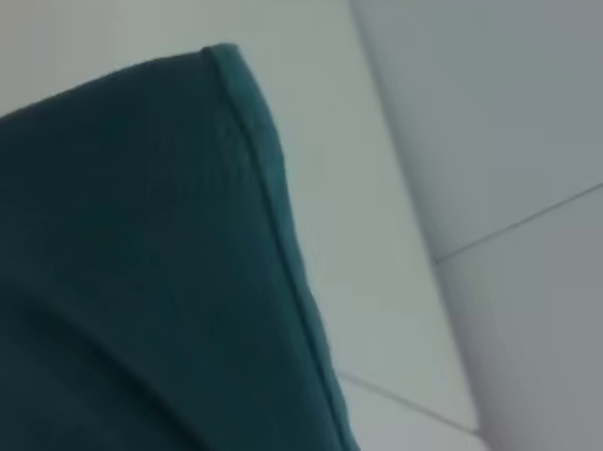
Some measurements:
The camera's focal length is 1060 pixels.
The point at [572, 253] is how far from the camera? Tell me briefly.
Looks like 1034 mm.

The point at [483, 141] is how far from the camera? Tell me briefly.
Looks like 1114 mm.

The point at [405, 204] is how far from the camera? Tell me briefly.
Looks like 1094 mm.

The point at [9, 56] is how far from the camera? Tell me briefly.
Looks like 559 mm.

